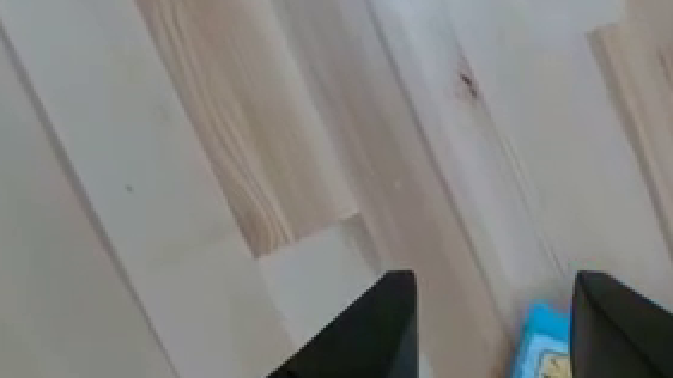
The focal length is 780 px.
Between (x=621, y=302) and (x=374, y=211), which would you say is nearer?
(x=621, y=302)

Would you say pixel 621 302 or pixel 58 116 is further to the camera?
pixel 58 116

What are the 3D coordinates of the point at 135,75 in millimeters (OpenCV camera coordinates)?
(-70, -41, 285)

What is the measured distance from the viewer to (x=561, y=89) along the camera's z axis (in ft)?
0.99

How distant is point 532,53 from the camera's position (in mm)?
299

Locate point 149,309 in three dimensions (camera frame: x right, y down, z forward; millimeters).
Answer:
(-67, 44, 294)

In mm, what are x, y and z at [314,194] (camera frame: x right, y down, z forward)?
(-7, 2, 296)

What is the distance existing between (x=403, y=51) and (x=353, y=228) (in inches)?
2.77

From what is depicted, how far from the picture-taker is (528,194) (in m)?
0.30

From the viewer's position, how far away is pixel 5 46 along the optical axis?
28.0 centimetres

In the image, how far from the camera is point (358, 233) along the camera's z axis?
0.983ft

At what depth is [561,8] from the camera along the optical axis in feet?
0.98

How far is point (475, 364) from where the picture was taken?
1.017ft

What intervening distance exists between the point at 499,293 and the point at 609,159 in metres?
0.07

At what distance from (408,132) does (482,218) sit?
46mm

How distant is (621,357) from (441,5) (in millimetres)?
232

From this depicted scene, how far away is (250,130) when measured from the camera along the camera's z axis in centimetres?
29.1

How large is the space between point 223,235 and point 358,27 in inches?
3.64

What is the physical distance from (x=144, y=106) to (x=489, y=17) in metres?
0.13

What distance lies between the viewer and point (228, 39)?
0.29 m

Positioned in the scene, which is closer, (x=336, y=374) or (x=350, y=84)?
(x=336, y=374)
